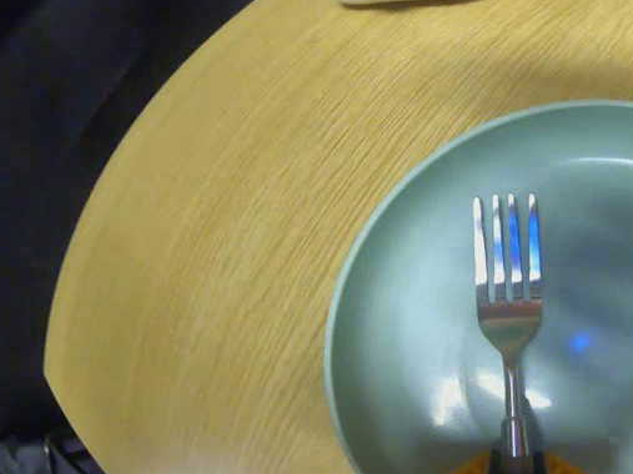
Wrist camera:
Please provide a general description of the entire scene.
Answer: A pale green plate with a metal fork lying on it sits on a light wood-grain table with a curved edge. The area beyond the table on the left is dark, and part of a light-coloured object is visible at the top edge. Something orange and black appears at the bottom edge, near the handle of the fork.
Relative to the camera, is the desk at (235, 202) farther off than pixel (417, 159)? Answer yes or no.
Answer: Yes
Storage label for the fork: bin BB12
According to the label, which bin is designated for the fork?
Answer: Bin BB12
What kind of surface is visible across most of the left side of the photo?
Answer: A light wood-grain tabletop
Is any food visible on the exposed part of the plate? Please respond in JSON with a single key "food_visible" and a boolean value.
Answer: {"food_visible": false}
